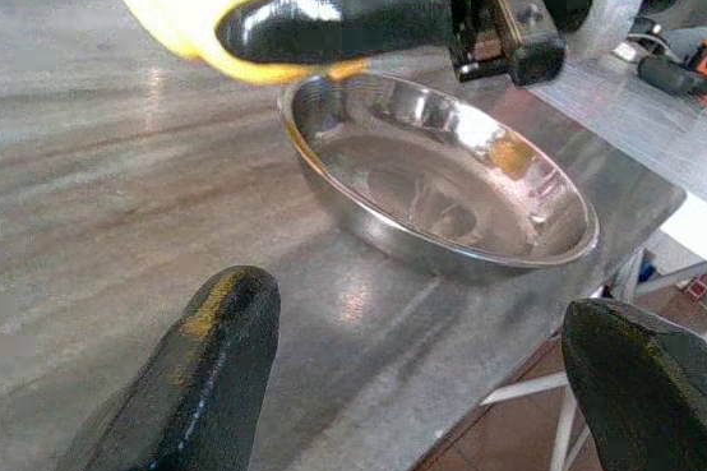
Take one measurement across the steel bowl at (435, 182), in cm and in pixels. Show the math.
Real size ≈ 13.9 cm
Edge pixels: (281, 105), (582, 256)
Size in the image = √((582 - 281)² + (256 - 105)²) = 337 px
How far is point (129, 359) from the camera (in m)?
0.139
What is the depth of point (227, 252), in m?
0.182
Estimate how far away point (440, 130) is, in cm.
29.1
